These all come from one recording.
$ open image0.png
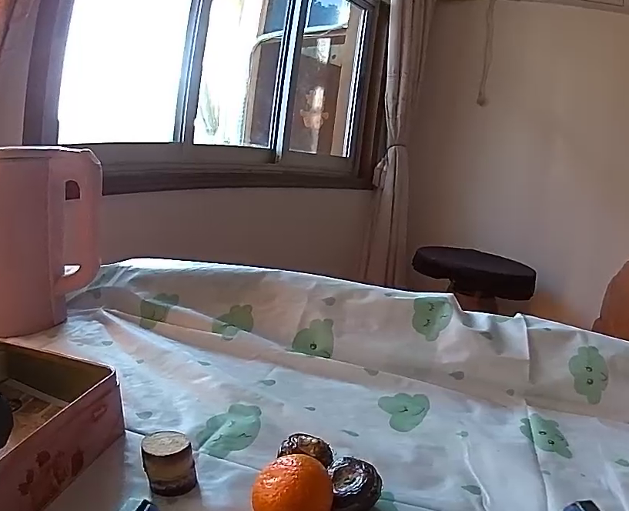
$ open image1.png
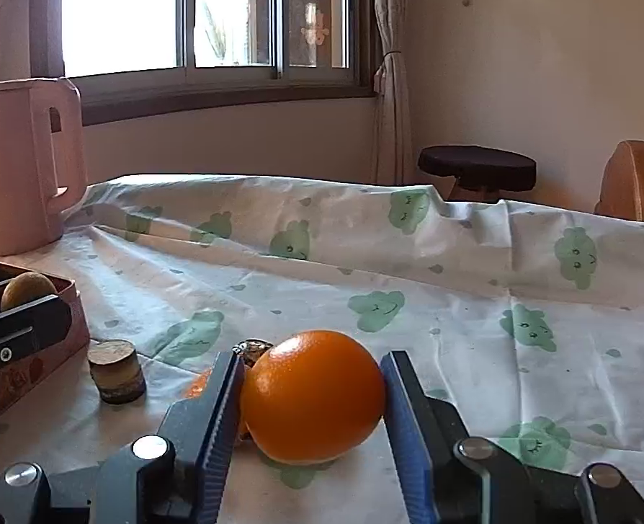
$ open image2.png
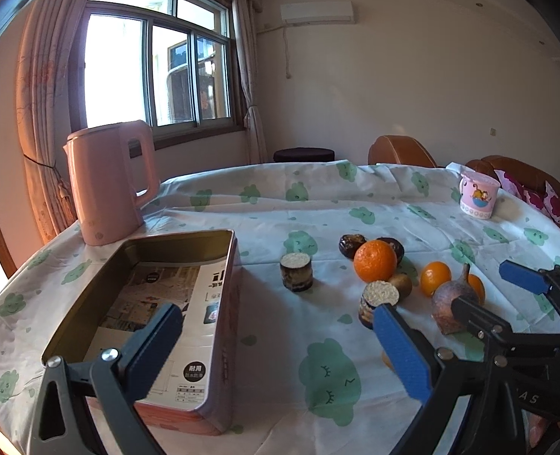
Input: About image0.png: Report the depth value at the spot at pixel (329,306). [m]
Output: ~0.50 m.
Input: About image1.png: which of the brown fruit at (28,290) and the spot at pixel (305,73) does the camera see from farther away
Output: The spot at pixel (305,73).
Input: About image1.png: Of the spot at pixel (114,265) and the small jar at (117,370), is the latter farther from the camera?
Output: No.
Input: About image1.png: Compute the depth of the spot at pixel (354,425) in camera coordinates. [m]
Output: ~0.10 m.
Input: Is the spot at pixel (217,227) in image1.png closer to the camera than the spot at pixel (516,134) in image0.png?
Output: Yes.
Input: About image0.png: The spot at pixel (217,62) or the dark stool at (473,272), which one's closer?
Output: The spot at pixel (217,62).
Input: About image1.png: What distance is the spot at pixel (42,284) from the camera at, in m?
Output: ~0.15 m.
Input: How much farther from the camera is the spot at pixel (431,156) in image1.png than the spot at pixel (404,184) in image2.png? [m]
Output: 1.59 m.
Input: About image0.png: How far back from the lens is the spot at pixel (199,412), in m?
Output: ~0.35 m.
